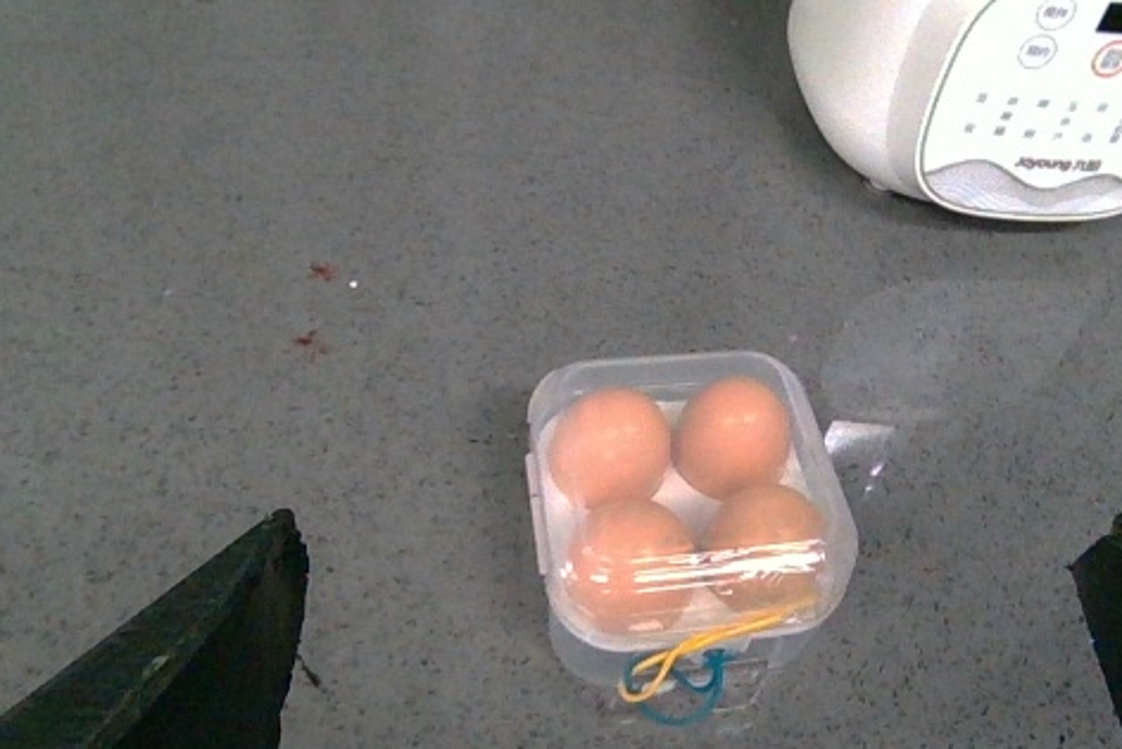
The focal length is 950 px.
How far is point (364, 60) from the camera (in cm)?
58.3
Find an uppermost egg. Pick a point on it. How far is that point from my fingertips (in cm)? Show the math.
Where the fingertips would meet: pixel (687, 549), depth ≈ 10.2 cm
Uppermost egg: pixel (735, 419), depth ≈ 33.1 cm
Forward = object depth − fingertip depth = 33.1 − 10.2 = 22.9 cm
Right of the fingertips ≈ 3.7 cm
Down from the fingertips ≈ 0.3 cm
Straight-line distance = √(forward² + right² + down²) = √(22.9² + 3.7² + 0.3²) = 23.2 cm
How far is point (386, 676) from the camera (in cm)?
31.3
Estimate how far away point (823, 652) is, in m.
0.34
